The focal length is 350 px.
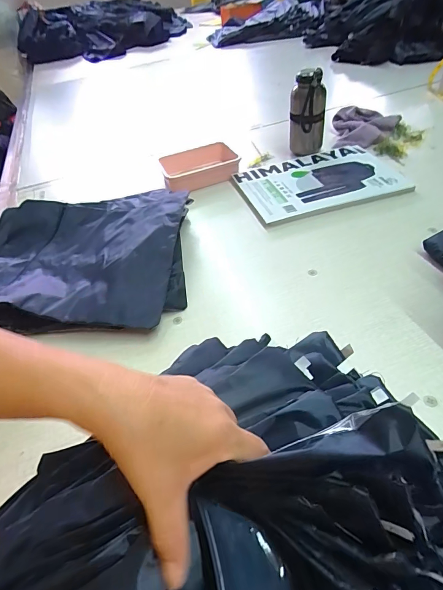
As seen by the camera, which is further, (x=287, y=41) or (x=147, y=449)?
(x=287, y=41)

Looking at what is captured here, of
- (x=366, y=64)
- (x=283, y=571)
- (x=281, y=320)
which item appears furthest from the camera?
(x=366, y=64)

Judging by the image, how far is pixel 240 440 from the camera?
0.756ft

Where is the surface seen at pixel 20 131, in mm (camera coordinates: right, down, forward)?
(-705, -574, 1243)

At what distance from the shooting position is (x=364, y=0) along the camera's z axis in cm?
168.2

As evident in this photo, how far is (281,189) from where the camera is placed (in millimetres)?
714

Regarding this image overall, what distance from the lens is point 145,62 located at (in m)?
1.984

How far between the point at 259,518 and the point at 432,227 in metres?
0.557

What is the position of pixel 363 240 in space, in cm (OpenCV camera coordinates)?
(23.2, -8.9, 57.9)

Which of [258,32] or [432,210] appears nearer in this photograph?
[432,210]

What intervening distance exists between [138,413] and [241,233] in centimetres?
47.6

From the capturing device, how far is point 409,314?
1.540 ft

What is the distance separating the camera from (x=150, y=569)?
214 millimetres

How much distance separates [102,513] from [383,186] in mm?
698

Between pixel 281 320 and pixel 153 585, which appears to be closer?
pixel 153 585

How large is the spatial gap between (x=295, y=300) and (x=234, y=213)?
0.253 m

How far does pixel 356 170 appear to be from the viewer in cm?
74.9

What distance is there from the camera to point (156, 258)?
0.535 m

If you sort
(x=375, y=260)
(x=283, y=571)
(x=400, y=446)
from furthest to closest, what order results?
(x=375, y=260), (x=283, y=571), (x=400, y=446)

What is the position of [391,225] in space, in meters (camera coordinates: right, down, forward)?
(0.291, -0.119, 0.607)

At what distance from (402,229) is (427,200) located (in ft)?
0.394

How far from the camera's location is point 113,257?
0.567m

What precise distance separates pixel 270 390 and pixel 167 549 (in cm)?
14.7
